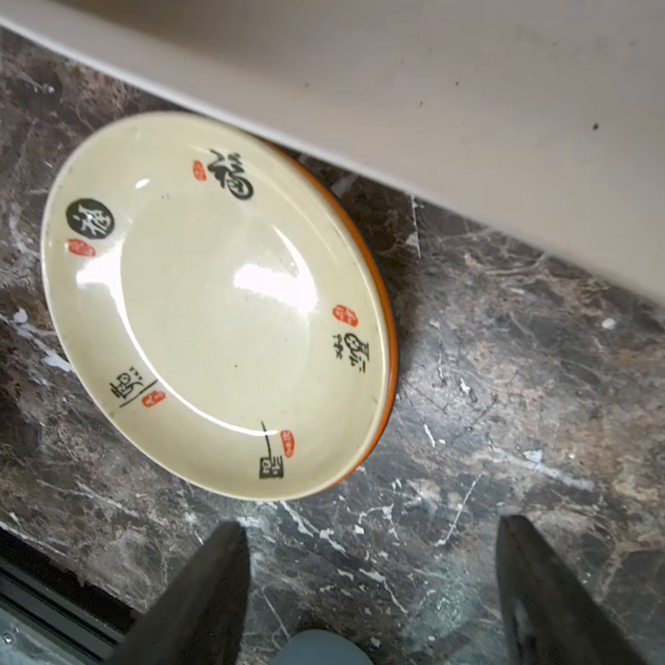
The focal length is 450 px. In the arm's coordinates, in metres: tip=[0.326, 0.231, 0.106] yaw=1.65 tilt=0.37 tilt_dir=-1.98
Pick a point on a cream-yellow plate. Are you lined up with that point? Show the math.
Cream-yellow plate: at (217, 298)
Spot straight below the gripper: (445, 356)
Error right in the picture ≈ -0.098 m
Error up in the picture ≈ 0.015 m
Picture right, in the arm's axes = (cos(yaw), sin(yaw)) = (cos(1.65), sin(1.65)) = (-0.079, 0.997)
Picture up, in the arm's axes = (-sin(yaw), cos(yaw)) = (-0.997, -0.079)
Move = error right · picture right + error up · picture up = -0.098 · (-0.079, 0.997) + 0.015 · (-0.997, -0.079) = (-0.007, -0.099) m
Target = tip + move = (0.326, 0.231) + (-0.007, -0.099) = (0.319, 0.132) m
Length of the move = √((-0.007)² + (-0.099)²) = 0.099 m
Lined up (within 0.02 m)? 0.099 ≥ 0.02, so no
